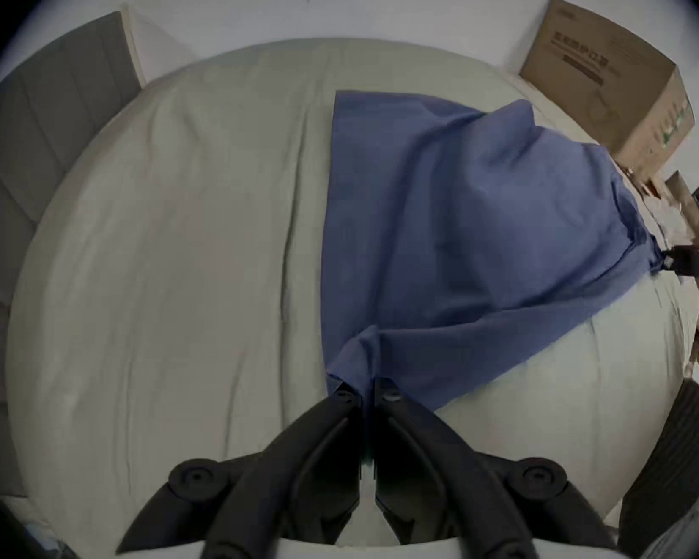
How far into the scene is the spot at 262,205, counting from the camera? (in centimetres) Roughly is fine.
Roughly 17 centimetres.

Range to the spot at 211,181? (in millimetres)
Roughly 177 millimetres.

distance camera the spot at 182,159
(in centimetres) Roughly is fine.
Roughly 19 centimetres.

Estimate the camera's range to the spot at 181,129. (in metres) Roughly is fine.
Roughly 0.23 metres.

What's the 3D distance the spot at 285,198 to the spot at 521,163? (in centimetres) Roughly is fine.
Roughly 24 centimetres.

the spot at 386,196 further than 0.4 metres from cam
Nope.

